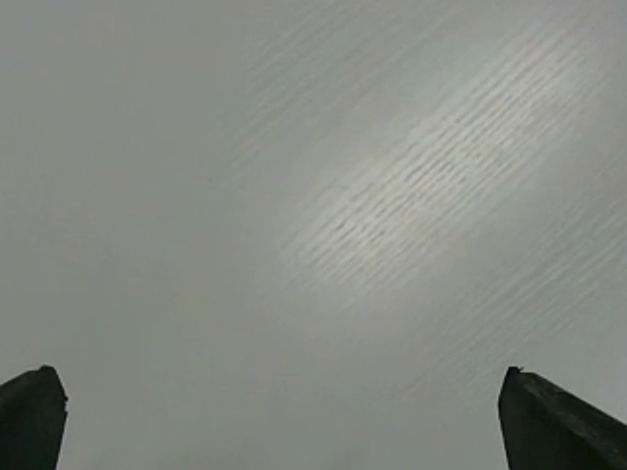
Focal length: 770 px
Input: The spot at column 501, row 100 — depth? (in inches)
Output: 14.1in
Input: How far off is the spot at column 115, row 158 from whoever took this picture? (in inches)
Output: 13.5in
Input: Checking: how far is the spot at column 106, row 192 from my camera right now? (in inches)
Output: 13.4in
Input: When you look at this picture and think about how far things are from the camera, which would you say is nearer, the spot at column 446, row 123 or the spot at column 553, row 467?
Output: The spot at column 553, row 467
